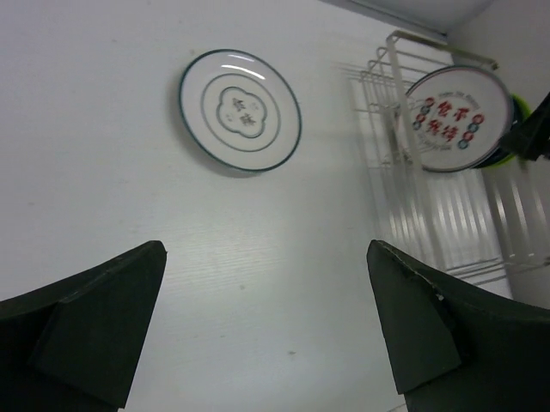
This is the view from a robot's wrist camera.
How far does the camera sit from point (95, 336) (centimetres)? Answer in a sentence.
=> Measured from the camera, point (95, 336) is 9.3 centimetres away.
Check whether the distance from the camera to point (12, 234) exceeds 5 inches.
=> yes
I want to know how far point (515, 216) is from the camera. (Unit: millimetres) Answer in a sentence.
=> From where the picture was taken, point (515, 216) is about 737 millimetres away.
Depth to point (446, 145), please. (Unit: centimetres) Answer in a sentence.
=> The estimated depth of point (446, 145) from the camera is 54.3 centimetres.
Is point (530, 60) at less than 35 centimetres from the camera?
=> no
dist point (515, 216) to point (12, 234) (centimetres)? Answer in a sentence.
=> The distance separating point (515, 216) and point (12, 234) is roughly 88.6 centimetres.
